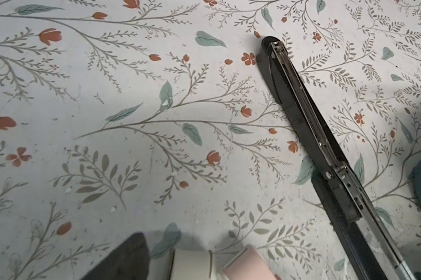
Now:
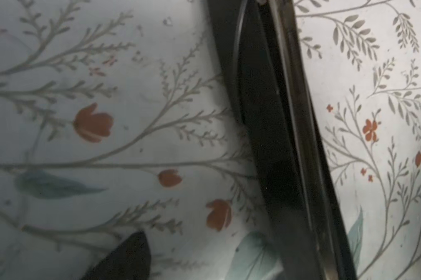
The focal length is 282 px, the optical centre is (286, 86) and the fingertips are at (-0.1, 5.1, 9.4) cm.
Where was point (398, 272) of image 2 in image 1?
[390, 189]
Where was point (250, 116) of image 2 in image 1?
[283, 102]
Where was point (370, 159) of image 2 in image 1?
[361, 131]
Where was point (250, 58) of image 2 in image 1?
[278, 82]
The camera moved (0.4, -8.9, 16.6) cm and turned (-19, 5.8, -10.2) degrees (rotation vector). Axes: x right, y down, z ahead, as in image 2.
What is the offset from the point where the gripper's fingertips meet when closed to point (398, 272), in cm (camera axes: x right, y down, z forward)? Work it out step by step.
Same point in image 1: (390, 189)
Lens distortion: small
Corrected for the turn = (390, 189) rotated by (19, -5.8, 10.2) degrees = (343, 103)
Shift in y = 103 − 272 = -169 px
Pixels from centre = 103 − 86 = 17 px
Depth = (focal length × move down − pixels from centre × move ahead) ÷ shift = (282 × (-8.9) − 17 × 16.6) ÷ (-169) = (-2509.8 − 282.2) ÷ (-169) = -2792 ÷ (-169) = 16.5 cm
Right of the camera ≈ 6.5 cm
Down from the camera ≈ 10.2 cm
From the fingertips = (right, down, depth) − fingertips = (6.5, 10.2, 16.5) − (-0.1, 5.1, 9.4) = (6.6, 5.1, 7.1) cm
Between the fingers? no
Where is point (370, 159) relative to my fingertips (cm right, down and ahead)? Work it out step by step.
Same point in image 1: (361, 131)
Lens distortion: small
Corrected for the turn = (361, 131) rotated by (19, -5.8, 10.2) degrees = (330, 47)
Shift in y = 47 − 159 = -112 px
Pixels from centre = 47 − 86 = -39 px
Depth = (focal length × move down − pixels from centre × move ahead) ÷ shift = (282 × (-8.9) − (-39) × 16.6) ÷ (-112) = (-2509.8 − (-647.4)) ÷ (-112) = -1862.4 ÷ (-112) = 16.6 cm
Right of the camera ≈ 4.9 cm
Down from the camera ≈ 4.0 cm
From the fingertips = (right, down, depth) − fingertips = (4.9, 4.0, 16.6) − (-0.1, 5.1, 9.4) = (5.0, -1.1, 7.2) cm
Between the fingers? no
